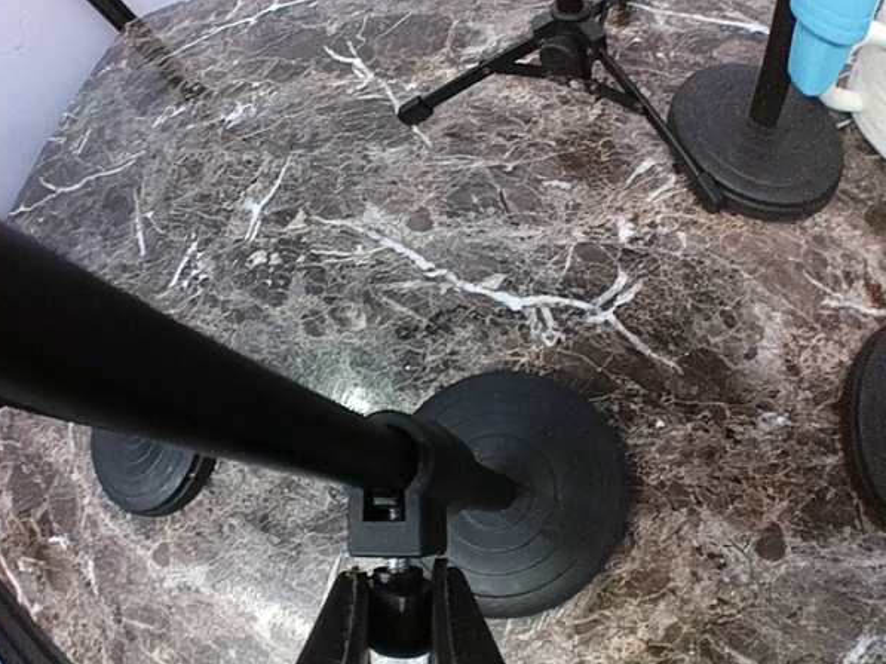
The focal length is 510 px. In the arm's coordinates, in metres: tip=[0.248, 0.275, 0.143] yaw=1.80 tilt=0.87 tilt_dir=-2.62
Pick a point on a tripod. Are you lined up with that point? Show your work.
Tripod: pixel (27, 334)
Where the gripper would land if lowered vertically: (398, 590)
Error right in the picture ≈ -0.003 m
Error up in the picture ≈ 0.026 m
Picture right, in the arm's axes = (cos(yaw), sin(yaw)) = (cos(1.80), sin(1.80)) = (-0.227, 0.974)
Picture up, in the arm's axes = (-sin(yaw), cos(yaw)) = (-0.974, -0.227)
Move = error right × picture right + error up × picture up = -0.003 × (-0.227, 0.974) + 0.026 × (-0.974, -0.227) = (-0.025, -0.009) m
Goal = tip + move = (0.248, 0.275) + (-0.025, -0.009) = (0.223, 0.266) m
Distance to move = √((-0.025)² + (-0.009)²) = 0.027 m
Lined up (within 0.02 m)? 0.027 ≥ 0.02, so no
